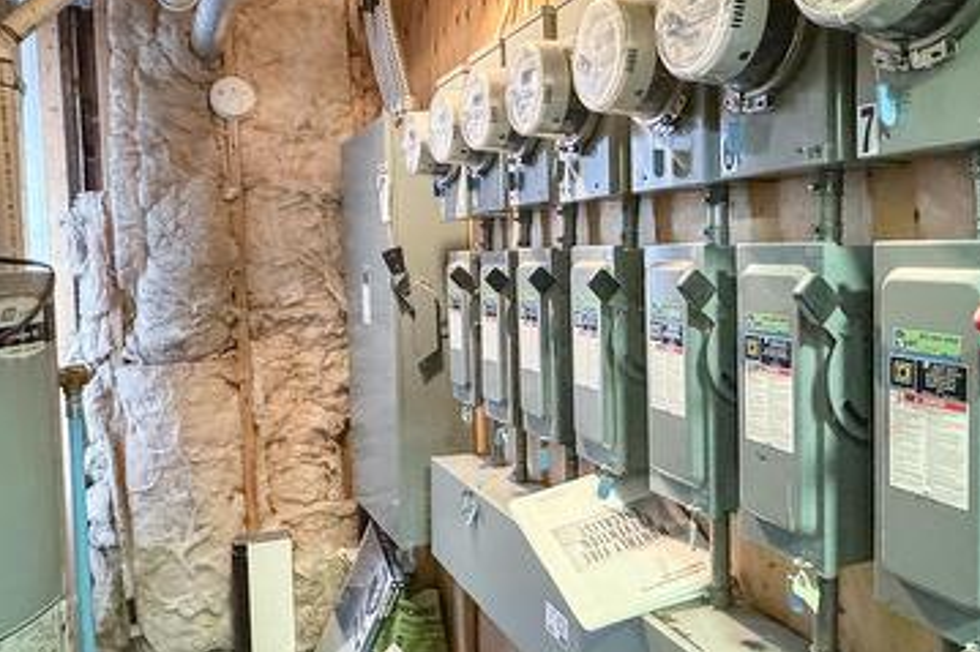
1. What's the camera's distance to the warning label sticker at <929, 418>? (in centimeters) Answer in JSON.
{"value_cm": 76.3}
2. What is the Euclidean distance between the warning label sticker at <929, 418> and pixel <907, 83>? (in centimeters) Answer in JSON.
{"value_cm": 27.8}
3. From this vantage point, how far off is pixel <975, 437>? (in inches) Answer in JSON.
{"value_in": 28.4}
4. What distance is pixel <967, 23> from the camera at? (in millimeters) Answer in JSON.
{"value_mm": 747}
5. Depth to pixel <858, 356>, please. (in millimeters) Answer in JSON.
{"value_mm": 884}
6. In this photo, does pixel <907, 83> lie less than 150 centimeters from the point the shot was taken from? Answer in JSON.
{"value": true}
